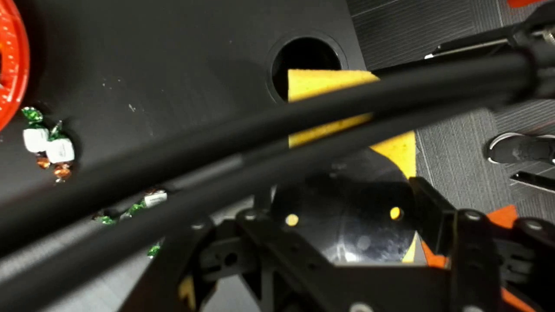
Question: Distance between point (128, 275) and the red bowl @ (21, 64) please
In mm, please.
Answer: It's about 227 mm.

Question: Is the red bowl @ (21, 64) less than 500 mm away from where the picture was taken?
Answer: Yep.

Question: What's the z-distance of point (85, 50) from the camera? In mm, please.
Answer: Looks like 302 mm.

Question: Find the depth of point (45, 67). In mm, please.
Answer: It's roughly 301 mm from the lens.

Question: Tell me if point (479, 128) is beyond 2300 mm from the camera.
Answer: Nope.

